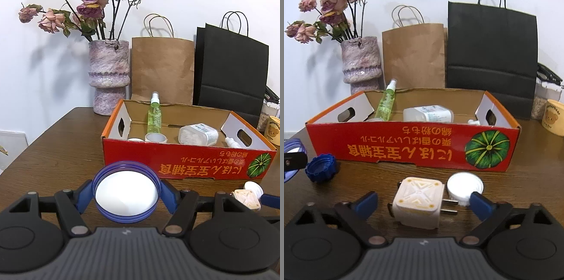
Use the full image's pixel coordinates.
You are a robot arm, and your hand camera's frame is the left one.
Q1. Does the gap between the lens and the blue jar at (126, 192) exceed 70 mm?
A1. Yes

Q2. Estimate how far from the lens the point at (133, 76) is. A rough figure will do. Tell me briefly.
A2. 507 mm or so.

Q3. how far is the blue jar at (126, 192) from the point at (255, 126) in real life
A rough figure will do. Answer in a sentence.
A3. That's roughly 555 mm.

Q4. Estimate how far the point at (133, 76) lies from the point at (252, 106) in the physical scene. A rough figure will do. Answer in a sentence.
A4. The distance is about 421 mm.

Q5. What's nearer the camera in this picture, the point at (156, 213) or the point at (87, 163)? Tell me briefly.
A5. The point at (156, 213), by the look of it.

